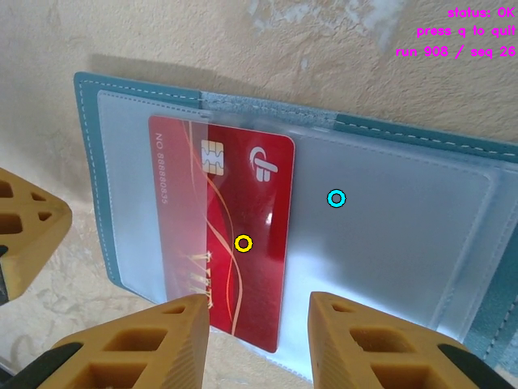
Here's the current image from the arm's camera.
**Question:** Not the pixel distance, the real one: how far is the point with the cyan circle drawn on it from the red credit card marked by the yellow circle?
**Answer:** Around 3.7 cm, point to point.

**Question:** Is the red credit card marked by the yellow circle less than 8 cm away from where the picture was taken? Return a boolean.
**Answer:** False

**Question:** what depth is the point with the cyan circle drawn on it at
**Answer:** Looks like 9.2 cm.

